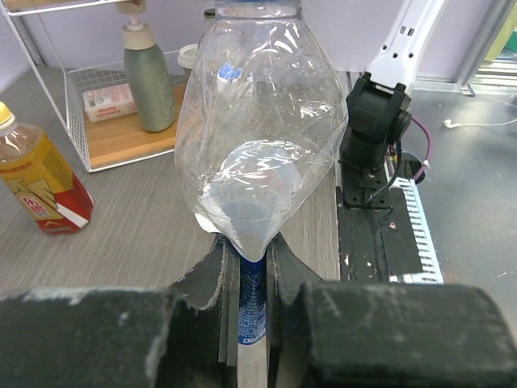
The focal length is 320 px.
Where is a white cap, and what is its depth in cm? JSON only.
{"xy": [139, 38], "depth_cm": 46.5}
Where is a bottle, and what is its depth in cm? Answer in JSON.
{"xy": [38, 175], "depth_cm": 35.9}
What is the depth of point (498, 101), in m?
0.663
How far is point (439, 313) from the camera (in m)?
0.032
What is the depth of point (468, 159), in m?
0.544
